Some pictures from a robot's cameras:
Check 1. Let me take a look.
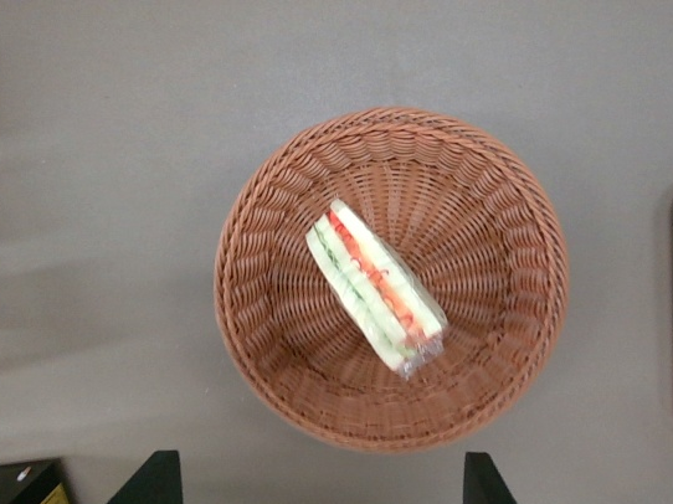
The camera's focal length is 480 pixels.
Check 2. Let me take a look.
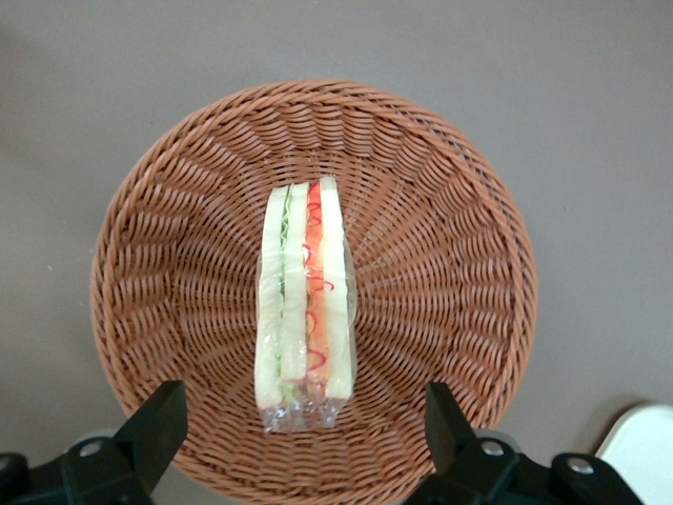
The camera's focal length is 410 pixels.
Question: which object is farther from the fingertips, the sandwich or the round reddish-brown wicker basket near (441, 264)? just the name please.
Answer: the round reddish-brown wicker basket

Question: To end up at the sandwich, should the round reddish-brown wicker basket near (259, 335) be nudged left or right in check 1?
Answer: right

